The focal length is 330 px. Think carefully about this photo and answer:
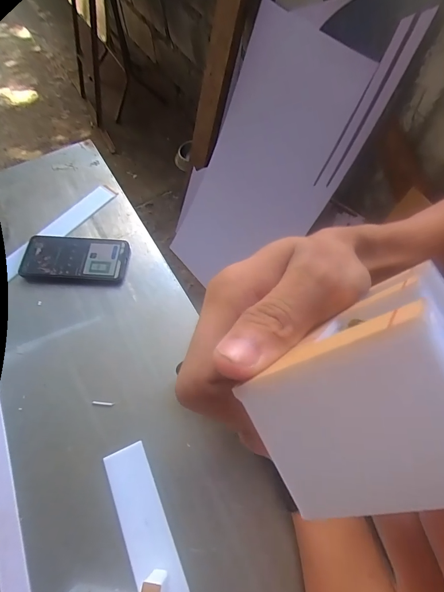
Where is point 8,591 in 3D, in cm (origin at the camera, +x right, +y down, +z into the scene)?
(-23.0, 31.8, 36.0)

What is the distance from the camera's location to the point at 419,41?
2.137ft

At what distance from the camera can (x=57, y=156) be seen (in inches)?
26.89

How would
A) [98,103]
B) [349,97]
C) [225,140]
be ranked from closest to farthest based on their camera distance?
[349,97], [225,140], [98,103]

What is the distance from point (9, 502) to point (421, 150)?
1.032 m

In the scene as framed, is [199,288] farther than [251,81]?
Yes

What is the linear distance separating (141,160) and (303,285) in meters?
1.885

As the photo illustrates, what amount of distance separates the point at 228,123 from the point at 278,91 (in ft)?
0.645

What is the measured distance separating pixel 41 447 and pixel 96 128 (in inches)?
86.99

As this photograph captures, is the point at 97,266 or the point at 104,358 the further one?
the point at 97,266

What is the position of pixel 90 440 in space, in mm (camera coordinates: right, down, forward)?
(-172, 189, 438)

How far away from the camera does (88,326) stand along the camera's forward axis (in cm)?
50.3

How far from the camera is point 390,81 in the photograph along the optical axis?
2.369ft

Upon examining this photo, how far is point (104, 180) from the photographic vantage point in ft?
2.140

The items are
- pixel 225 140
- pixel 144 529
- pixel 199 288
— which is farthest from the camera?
pixel 199 288

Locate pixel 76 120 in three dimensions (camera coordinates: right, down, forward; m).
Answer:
(-0.907, -1.097, 2.087)

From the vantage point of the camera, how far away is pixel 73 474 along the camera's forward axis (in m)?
0.422

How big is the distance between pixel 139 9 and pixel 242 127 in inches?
70.56

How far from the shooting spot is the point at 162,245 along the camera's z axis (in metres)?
1.551

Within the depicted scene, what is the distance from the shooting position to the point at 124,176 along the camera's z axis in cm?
179.2

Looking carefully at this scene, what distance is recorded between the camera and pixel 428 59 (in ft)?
2.179

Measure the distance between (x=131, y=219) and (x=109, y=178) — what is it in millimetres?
130

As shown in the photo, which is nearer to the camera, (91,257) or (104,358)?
(104,358)
